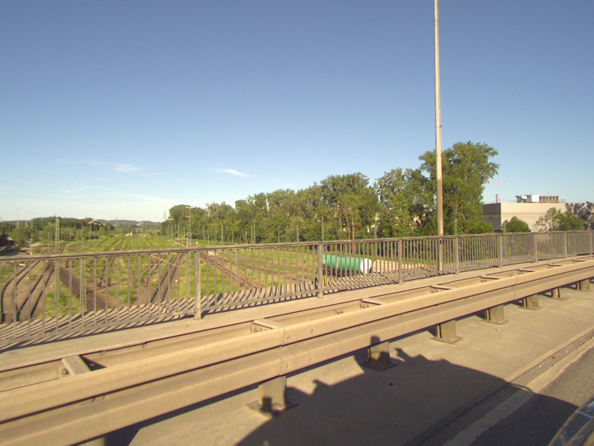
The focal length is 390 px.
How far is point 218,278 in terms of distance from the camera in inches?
2910

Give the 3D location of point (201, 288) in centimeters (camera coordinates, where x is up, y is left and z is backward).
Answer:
(-971, 1478, -6046)

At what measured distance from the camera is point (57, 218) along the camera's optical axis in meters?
52.7

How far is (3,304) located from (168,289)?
73.8ft

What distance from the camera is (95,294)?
58892mm

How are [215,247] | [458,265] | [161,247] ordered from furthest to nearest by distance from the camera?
[458,265]
[215,247]
[161,247]

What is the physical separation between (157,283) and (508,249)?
6693 cm

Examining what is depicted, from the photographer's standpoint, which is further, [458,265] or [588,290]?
[458,265]

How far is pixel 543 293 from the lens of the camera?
7.66 meters

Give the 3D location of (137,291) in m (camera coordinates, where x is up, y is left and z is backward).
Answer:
(-10.30, 24.89, -60.21)

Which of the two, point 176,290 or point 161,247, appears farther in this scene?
point 176,290

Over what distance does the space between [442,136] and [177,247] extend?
316 inches

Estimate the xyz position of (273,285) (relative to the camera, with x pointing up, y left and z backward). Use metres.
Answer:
(-10.33, 4.06, -67.99)

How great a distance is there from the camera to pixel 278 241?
21.1 feet

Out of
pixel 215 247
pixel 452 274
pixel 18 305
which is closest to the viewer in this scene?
pixel 215 247

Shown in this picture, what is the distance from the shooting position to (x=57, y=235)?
173ft

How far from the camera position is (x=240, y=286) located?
65254mm

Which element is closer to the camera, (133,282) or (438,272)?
(438,272)

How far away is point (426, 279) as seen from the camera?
931 cm

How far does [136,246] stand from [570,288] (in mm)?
8187

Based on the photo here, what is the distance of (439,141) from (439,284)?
12.9 ft

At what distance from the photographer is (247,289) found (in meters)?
62.9

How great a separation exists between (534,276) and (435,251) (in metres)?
4.04
